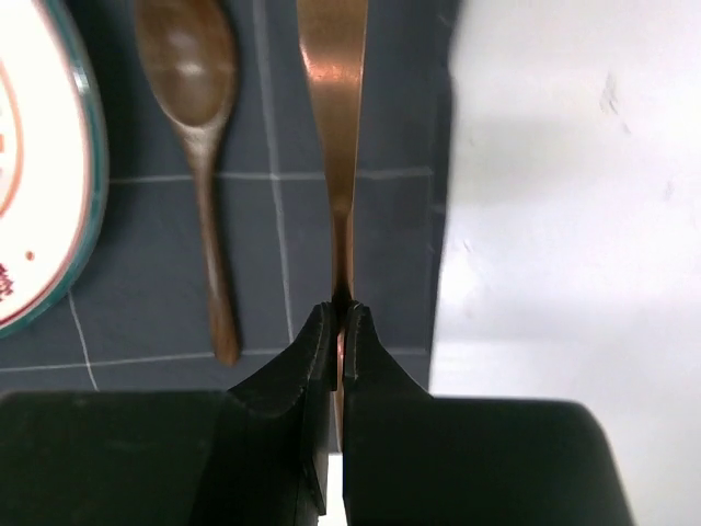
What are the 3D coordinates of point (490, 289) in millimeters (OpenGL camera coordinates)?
(62, -14, -206)

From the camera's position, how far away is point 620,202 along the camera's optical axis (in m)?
0.19

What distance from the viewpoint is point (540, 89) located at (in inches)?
6.62

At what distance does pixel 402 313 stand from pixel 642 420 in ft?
0.55

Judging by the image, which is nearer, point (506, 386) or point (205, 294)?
point (205, 294)

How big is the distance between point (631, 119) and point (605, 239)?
5.3 centimetres

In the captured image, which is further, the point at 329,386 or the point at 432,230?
the point at 432,230

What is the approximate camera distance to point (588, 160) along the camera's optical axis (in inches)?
7.16

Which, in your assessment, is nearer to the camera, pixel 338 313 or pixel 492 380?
pixel 338 313

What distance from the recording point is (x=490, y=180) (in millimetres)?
183

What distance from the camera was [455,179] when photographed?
0.596 feet

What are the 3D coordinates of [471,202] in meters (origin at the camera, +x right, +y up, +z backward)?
(0.048, 0.025, -0.187)

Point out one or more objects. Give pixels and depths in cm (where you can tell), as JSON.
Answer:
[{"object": "copper knife", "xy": [332, 99]}, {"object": "spoon", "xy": [204, 143], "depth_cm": 16.3}]

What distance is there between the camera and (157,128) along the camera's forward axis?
0.533 feet

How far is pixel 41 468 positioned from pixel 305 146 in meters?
0.15

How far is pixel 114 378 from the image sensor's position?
21.2 cm

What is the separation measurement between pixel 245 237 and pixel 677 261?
8.01 inches

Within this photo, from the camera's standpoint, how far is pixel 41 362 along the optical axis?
20.5 cm
